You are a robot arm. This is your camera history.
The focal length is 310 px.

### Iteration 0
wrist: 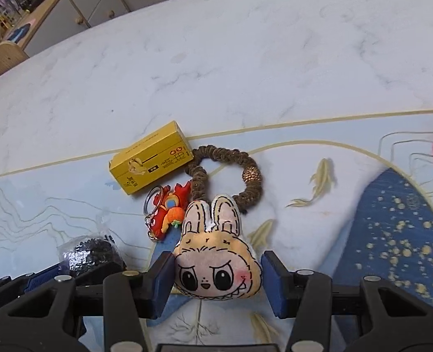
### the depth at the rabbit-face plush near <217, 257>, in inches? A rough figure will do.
Approximately 5 in.

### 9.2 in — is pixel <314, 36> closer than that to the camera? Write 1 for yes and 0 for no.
0

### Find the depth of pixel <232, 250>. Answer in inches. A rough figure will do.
Approximately 5 in.

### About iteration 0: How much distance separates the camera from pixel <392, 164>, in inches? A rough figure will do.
Approximately 9 in.


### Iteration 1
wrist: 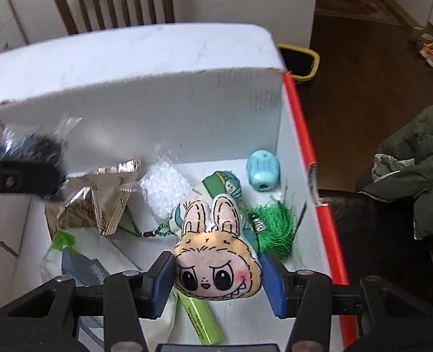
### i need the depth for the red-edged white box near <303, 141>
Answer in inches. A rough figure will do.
Approximately 7 in.

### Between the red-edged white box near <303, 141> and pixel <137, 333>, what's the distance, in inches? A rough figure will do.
Approximately 6 in.

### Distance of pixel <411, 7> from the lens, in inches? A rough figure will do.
Approximately 73 in.

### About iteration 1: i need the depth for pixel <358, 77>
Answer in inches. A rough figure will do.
Approximately 61 in.

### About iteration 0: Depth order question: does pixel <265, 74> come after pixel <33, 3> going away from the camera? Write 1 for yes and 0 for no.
0

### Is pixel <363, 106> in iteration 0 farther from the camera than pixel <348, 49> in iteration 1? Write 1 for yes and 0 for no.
0

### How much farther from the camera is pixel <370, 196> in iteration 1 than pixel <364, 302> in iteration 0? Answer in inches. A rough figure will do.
21 in.

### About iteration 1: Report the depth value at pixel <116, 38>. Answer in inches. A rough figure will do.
Approximately 19 in.

